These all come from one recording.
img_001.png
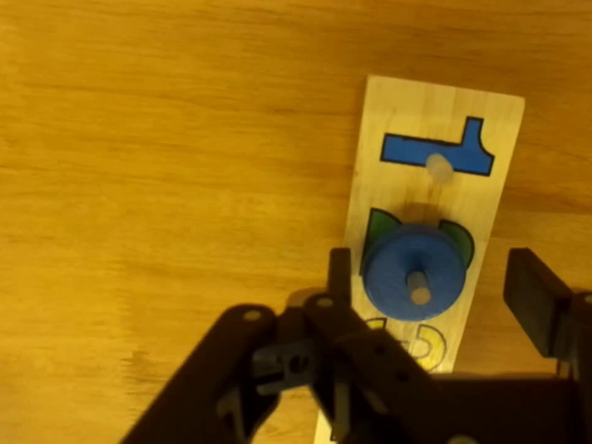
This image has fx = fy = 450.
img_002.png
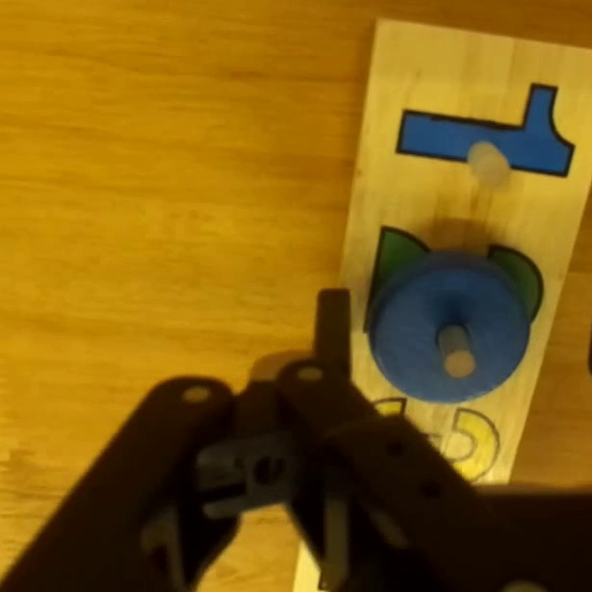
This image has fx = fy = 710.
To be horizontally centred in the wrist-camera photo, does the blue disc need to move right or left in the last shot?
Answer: left
